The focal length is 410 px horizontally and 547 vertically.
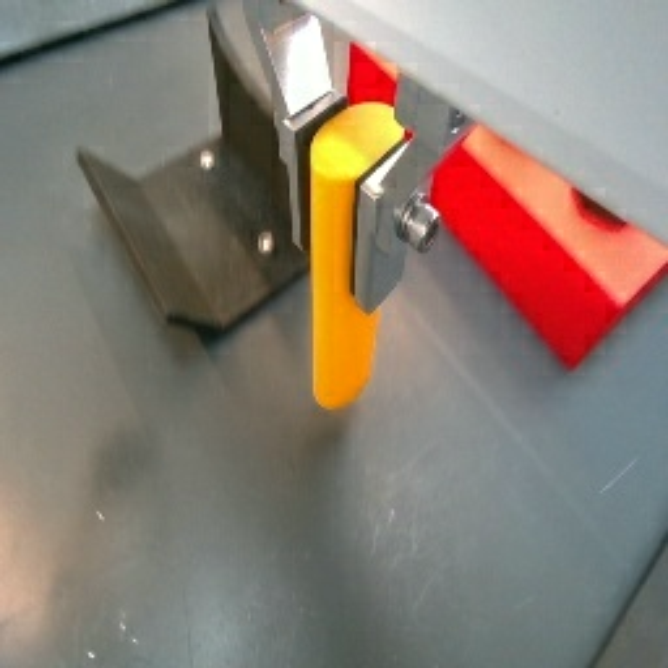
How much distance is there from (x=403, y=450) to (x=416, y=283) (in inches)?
3.49

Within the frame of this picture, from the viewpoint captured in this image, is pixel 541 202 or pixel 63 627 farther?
pixel 541 202

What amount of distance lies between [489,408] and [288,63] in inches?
6.86

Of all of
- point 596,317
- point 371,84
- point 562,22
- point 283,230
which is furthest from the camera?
point 371,84

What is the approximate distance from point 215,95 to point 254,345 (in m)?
0.196

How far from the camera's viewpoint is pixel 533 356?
0.246m

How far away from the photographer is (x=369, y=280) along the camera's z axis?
0.446ft

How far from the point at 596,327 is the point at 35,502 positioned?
294 millimetres

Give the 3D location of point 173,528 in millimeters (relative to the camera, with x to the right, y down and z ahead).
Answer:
(-73, 70, 194)

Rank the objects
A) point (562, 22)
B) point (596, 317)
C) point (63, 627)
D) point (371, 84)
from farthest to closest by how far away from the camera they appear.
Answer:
point (371, 84), point (596, 317), point (63, 627), point (562, 22)

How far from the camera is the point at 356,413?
0.224 m

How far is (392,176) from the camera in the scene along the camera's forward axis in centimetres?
11.2

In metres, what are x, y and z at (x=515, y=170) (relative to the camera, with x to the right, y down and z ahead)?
(0.113, -0.073, 0.241)

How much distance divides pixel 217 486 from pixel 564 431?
189 millimetres

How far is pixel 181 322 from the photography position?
0.689 ft

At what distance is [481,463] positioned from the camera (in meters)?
0.215

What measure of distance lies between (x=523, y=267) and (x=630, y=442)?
9.3 centimetres

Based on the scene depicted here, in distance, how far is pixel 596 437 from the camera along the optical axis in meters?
0.225

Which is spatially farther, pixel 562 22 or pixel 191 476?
pixel 191 476

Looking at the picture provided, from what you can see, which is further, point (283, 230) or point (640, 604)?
point (283, 230)

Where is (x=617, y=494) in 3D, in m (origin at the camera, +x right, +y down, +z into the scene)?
(0.152, 0.063, 0.211)

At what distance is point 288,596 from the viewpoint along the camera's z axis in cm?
18.4

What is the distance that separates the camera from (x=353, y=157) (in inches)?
4.98
